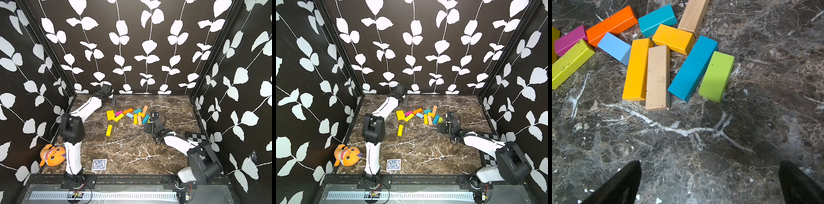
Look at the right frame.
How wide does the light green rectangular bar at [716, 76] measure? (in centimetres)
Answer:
3.2 centimetres.
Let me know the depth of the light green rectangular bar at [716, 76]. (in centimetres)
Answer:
18.3 centimetres.
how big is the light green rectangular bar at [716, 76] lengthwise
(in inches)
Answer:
2.4 inches.
